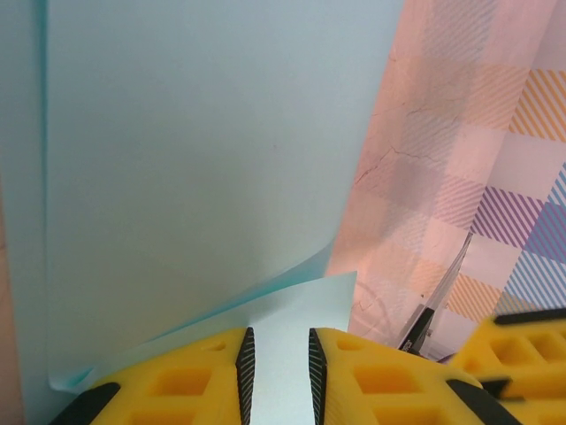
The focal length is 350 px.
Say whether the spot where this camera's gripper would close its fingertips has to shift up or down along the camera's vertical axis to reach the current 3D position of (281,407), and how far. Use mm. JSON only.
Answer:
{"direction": "down", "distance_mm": 37}

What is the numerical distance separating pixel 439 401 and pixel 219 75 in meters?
0.066

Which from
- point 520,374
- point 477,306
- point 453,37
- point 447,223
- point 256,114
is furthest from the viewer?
point 477,306

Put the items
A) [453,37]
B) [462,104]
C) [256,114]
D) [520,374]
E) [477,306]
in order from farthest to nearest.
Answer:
[477,306], [462,104], [453,37], [520,374], [256,114]

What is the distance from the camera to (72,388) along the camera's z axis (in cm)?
6.0

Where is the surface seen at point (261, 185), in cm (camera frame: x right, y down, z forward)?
(-0.4, -0.7, 8.2)

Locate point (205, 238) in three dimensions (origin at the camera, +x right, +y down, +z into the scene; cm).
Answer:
(-1.5, 0.5, 7.3)

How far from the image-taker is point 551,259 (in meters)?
0.534

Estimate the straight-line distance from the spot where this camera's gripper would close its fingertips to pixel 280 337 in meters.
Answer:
0.016

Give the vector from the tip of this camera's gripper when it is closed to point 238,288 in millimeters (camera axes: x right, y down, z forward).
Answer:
(-11, -16, -3)

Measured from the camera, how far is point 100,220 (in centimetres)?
5.3

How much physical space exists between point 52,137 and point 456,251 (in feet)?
1.756

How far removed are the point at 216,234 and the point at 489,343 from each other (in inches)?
3.93

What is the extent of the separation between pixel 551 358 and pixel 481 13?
0.531 feet

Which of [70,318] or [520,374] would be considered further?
[520,374]

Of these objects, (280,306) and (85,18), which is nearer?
(85,18)

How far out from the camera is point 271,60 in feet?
0.229

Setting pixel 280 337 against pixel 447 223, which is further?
pixel 447 223

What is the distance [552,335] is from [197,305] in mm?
115

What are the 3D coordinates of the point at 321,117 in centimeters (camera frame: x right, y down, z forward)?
(1.1, -2.5, 9.2)

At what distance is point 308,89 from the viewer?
0.083 meters

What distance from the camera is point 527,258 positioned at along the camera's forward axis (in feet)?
1.824

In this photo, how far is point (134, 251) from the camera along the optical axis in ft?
0.198

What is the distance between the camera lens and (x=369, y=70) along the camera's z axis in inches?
4.07

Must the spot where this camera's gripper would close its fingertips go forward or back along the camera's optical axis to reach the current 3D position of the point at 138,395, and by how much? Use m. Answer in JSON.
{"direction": "back", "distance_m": 0.034}

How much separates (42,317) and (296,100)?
6.5cm

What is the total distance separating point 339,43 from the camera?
0.086 metres
